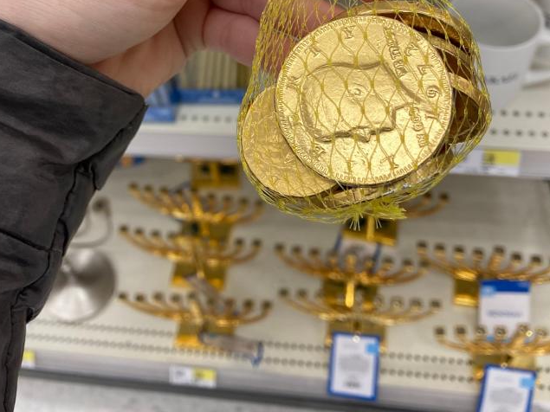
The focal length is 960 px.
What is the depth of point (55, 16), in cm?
22.4
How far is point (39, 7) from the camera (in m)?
0.22
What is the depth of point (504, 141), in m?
0.28
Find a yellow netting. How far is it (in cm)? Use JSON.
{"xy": [358, 78], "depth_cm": 20.9}
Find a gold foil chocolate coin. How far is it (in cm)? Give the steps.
Pixel: (363, 100)
Edge pixels: (276, 99), (451, 100)
Size in pixels = sqrt((451 - 276)^2 + (100 - 99)^2) = 175 px
Actual size ≈ 3.8 cm
Depth = focal length * actual size / size in pixels = 960 * 3.8 / 175 = 20.8 cm
